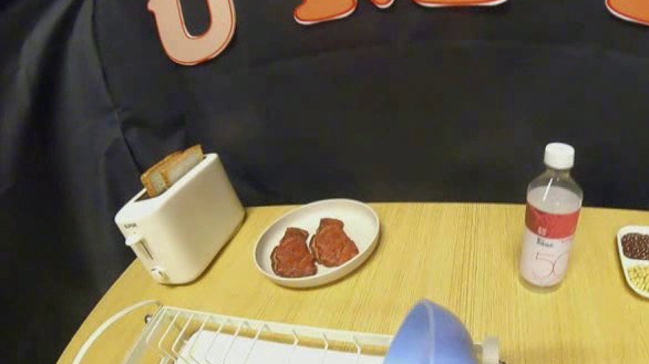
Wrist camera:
> Estimate the camera's range to the white toaster at pixel (181, 218). Give it in cm. Answer in JSON.
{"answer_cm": 51.1}
> Estimate the camera's range to the spot at pixel (148, 328). Give it in cm. Answer in JSON.
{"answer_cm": 34.6}
> Estimate the camera's range to the spot at pixel (615, 269). Give it in cm. Answer in JSON.
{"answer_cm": 31.6}
> Estimate the camera's range to the spot at pixel (493, 290). Give it in cm. Answer in JSON.
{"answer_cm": 34.9}
> Estimate the camera's range to the spot at pixel (327, 155). Give it in cm. Answer in JSON.
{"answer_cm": 69.3}
